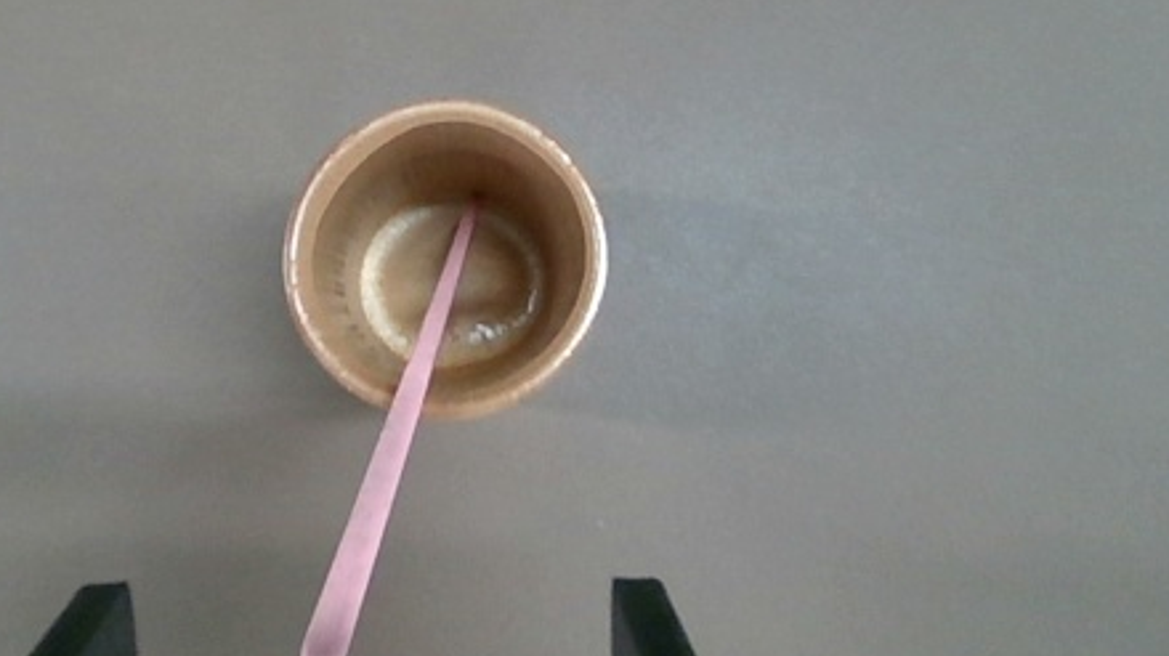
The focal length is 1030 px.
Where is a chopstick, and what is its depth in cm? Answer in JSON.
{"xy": [394, 452], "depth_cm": 22.7}
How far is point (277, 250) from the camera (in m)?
0.383
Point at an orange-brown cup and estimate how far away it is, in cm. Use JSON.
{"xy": [572, 298], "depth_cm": 26.4}
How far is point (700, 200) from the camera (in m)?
0.378
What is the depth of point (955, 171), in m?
0.376
